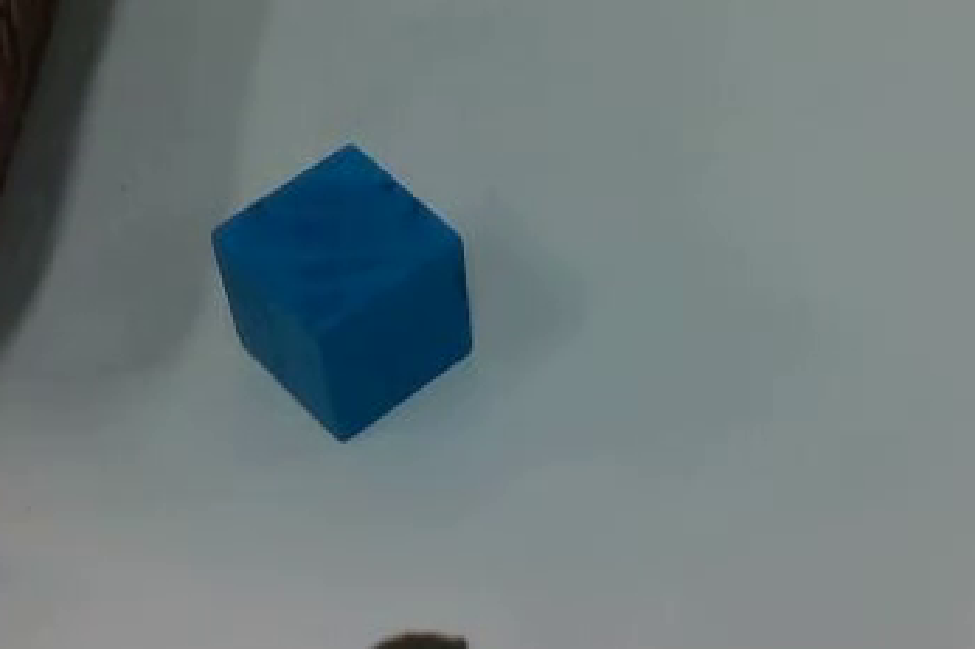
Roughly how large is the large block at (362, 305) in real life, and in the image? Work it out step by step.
True span ~ 6.7 cm
Edges: (278, 189), (421, 387)
Apparent span = sqrt((421 - 278)**2 + (387 - 189)**2) = 244 px
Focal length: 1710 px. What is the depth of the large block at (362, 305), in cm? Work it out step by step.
Depth = focal length * true span / apparent span = 1710 * 6.7 / 244 = 47.0 cm
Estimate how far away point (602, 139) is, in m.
0.540
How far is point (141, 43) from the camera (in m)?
0.572
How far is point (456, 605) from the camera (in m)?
0.434
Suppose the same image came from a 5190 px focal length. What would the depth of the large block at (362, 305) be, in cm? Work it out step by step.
Depth = focal length * true span / apparent span = 5190 * 6.7 / 244 = 142.5 cm
